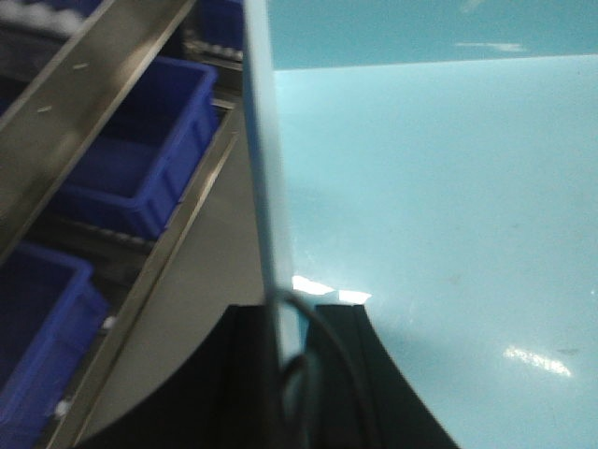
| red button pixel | Red button not visible |
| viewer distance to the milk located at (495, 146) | No milk in view |
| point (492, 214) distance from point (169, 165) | 75.7 cm |
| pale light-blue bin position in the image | (439, 206) |
